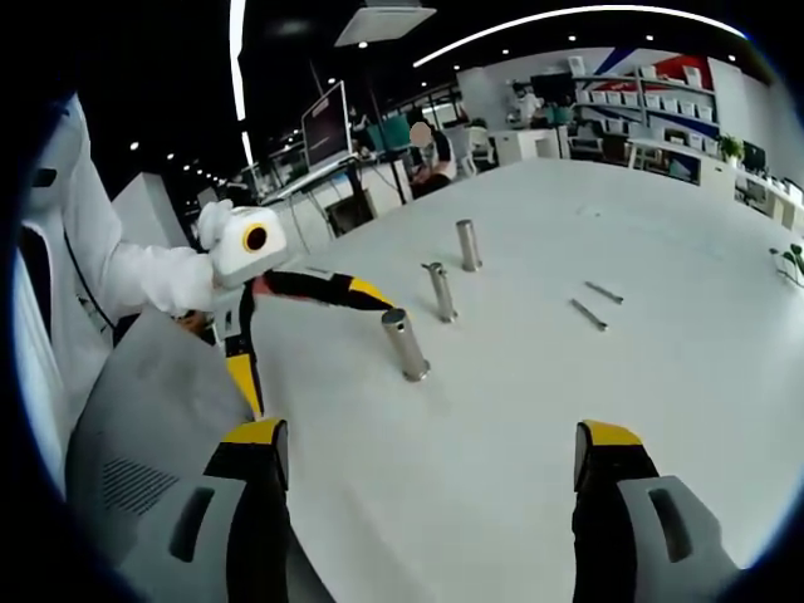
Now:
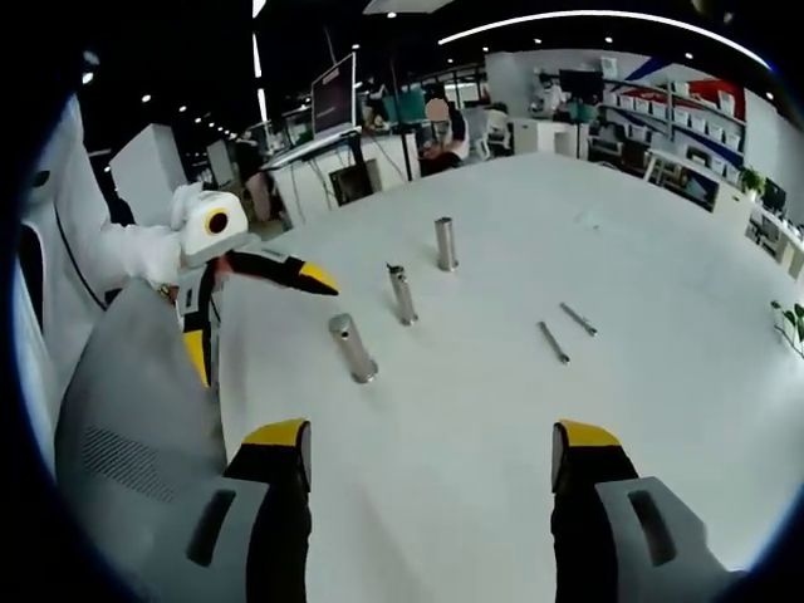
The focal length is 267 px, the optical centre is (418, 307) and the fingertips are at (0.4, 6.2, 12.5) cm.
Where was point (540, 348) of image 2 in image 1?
[577, 321]
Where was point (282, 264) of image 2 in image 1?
[327, 281]
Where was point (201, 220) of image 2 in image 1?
[238, 237]
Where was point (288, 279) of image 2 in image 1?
[335, 297]
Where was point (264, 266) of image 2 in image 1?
[308, 285]
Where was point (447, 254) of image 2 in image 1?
[471, 255]
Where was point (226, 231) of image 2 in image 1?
[266, 248]
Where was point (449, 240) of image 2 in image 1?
[471, 241]
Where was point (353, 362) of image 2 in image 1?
[406, 359]
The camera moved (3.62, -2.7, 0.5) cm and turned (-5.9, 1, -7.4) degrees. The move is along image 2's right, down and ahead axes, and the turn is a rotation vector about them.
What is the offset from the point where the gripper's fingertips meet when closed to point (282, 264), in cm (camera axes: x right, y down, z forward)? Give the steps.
In image 1: (327, 281)
Lens distortion: too large to triangulate
Depth by eye: about 25.3 cm
Right of the camera: about -14.4 cm
Down from the camera: about -4.6 cm
Offset = (right, down, depth) - fingertips = (-14.4, -4.6, 25.3) - (0.4, 6.2, 12.5) = (-14.8, -10.8, 12.8) cm
Is that point where the fingertips would close? no
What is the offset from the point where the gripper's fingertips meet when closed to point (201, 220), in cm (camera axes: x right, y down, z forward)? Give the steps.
In image 1: (238, 237)
Lens distortion: too large to triangulate
Depth by eye: about 17.7 cm
Right of the camera: about -20.1 cm
Down from the camera: about -8.1 cm
Offset = (right, down, depth) - fingertips = (-20.1, -8.1, 17.7) - (0.4, 6.2, 12.5) = (-20.5, -14.3, 5.2) cm
Is that point where the fingertips would close? no
